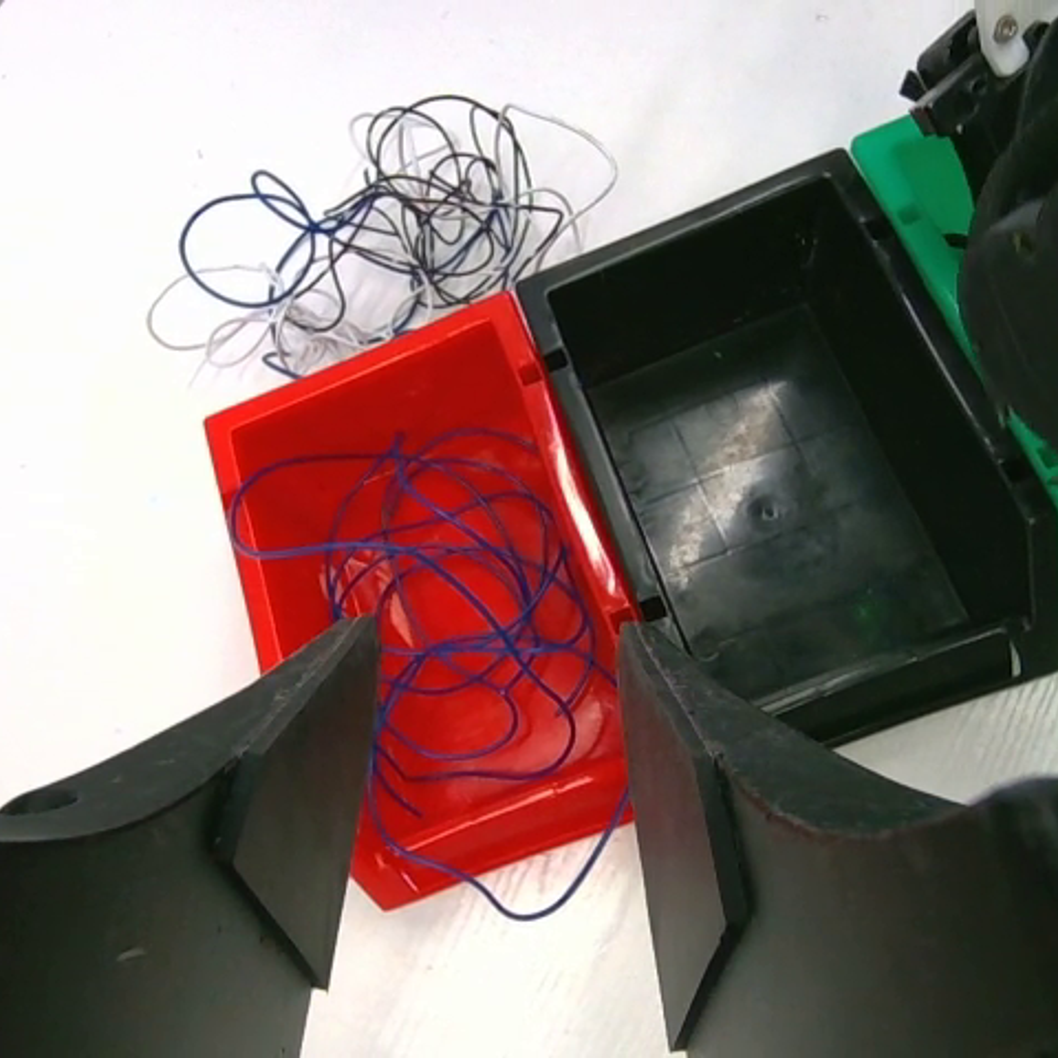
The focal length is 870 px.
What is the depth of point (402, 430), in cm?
33.9
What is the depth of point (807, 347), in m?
0.34
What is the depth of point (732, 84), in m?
0.39
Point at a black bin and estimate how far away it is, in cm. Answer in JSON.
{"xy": [834, 523], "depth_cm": 32.7}
